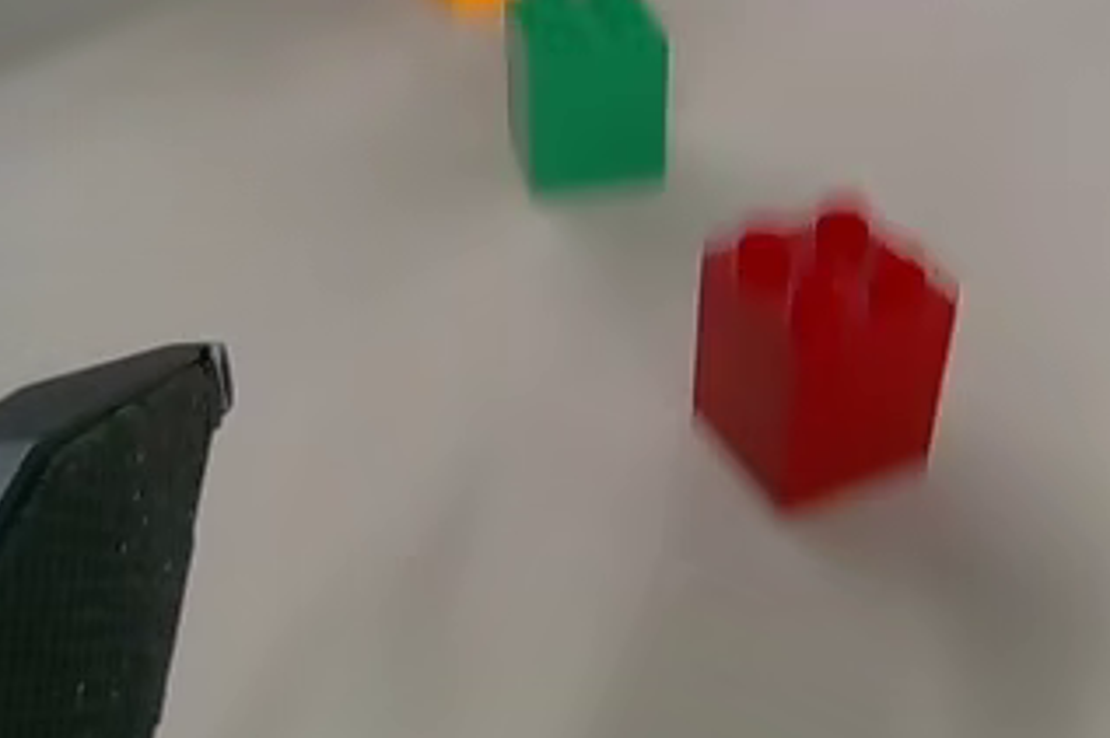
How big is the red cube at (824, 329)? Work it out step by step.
Actual size ≈ 5.0 cm
Opposite edges: (814, 500), (833, 200)
Size in the image = √((833 - 814)² + (500 - 200)²) = 301 px
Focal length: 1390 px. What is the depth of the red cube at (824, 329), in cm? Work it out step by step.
Depth = focal length × actual size / size in the image = 1390 × 5.0 / 301 = 23.1 cm
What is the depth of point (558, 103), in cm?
29.6
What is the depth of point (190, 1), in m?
0.388
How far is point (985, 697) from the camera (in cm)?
20.0
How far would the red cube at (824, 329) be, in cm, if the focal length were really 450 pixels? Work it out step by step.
Depth = focal length × actual size / size in the image = 450 × 5.0 / 301 = 7.5 cm
